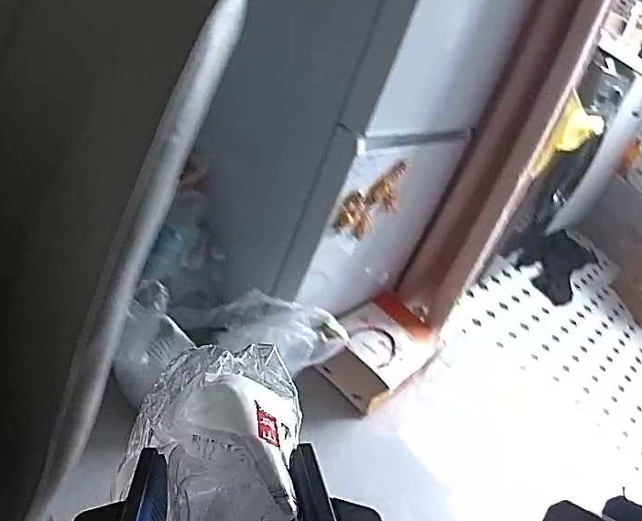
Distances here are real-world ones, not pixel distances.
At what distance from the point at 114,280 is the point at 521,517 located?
1195 millimetres

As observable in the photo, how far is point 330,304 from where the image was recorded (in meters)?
1.20

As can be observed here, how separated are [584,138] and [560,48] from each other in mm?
443

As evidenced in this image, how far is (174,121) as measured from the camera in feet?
0.90

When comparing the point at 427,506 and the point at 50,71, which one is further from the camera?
the point at 427,506

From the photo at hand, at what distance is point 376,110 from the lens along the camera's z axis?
2.821 ft

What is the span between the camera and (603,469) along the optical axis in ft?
4.54

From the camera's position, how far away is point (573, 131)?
4.429ft

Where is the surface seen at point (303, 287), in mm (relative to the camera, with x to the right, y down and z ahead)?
(-33, 52, 1068)

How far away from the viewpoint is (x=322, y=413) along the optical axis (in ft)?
3.86

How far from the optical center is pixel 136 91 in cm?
28.4

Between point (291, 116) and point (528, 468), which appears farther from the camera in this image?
point (528, 468)

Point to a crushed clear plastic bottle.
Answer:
(215, 493)

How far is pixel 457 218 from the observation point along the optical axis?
129.3cm

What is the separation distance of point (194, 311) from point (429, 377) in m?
0.68

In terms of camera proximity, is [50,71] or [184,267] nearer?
[50,71]

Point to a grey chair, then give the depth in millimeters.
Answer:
[5, 175], 370 millimeters

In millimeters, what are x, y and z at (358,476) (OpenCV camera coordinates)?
(86, 433, 1084)

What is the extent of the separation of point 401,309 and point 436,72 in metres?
0.65
